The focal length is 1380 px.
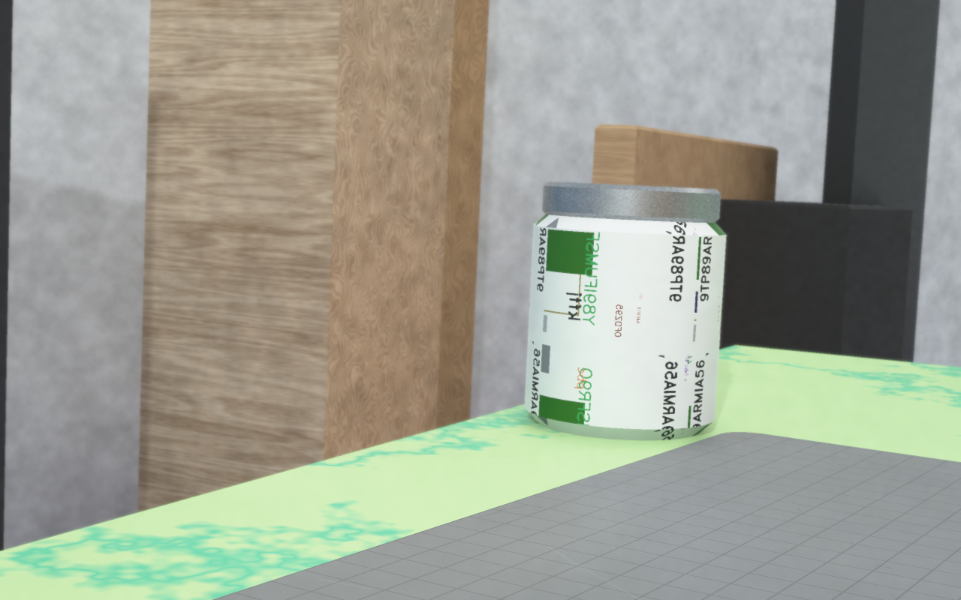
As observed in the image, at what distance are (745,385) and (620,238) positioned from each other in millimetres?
233

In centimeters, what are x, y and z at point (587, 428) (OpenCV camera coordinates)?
(4.6, 5.5, 59.4)

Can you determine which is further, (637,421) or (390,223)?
(390,223)

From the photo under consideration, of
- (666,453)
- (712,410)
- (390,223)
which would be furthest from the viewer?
(390,223)

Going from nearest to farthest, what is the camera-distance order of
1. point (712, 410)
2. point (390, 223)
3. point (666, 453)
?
point (666, 453)
point (712, 410)
point (390, 223)

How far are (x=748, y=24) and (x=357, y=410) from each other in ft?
6.214

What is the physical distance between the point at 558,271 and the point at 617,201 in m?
0.041

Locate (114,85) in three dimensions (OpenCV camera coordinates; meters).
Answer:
(-0.716, -0.421, 2.700)

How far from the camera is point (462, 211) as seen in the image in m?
2.998

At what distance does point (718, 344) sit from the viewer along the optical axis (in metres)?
0.615

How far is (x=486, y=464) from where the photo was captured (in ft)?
1.738

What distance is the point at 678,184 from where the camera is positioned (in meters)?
1.559

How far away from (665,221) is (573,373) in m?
0.076

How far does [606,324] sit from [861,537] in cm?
17.4

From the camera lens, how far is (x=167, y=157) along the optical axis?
184.6cm

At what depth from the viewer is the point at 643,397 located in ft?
1.928

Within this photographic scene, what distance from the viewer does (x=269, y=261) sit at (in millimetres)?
1778

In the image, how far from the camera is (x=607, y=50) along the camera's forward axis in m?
3.168

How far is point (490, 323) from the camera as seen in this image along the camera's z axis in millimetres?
3107

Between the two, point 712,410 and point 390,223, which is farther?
point 390,223

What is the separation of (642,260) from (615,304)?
22 millimetres

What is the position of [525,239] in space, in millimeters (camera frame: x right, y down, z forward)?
(103, -137, 3125)
